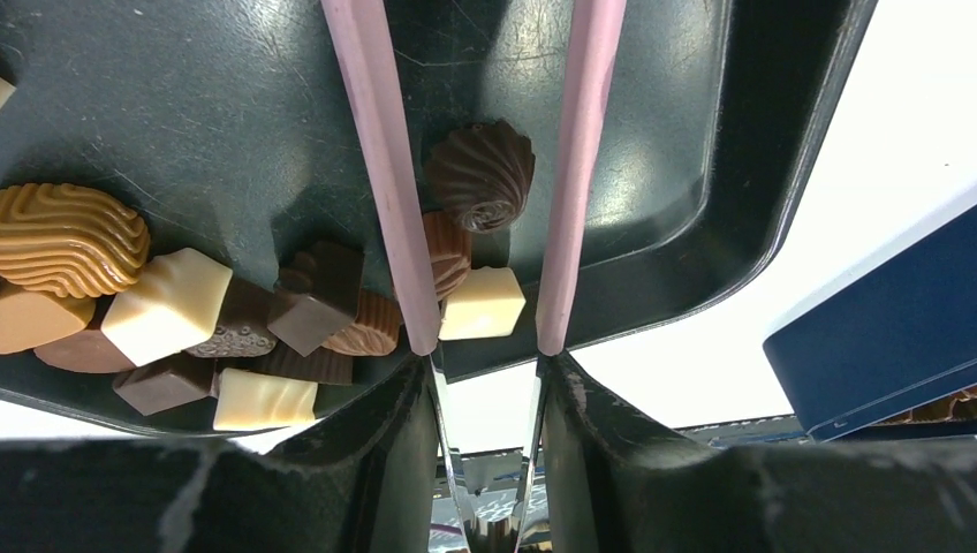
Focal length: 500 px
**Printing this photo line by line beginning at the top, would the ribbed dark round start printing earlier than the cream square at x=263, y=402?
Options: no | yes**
yes

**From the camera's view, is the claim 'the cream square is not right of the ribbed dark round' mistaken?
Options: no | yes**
no

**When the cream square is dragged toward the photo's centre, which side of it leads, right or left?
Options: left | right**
right

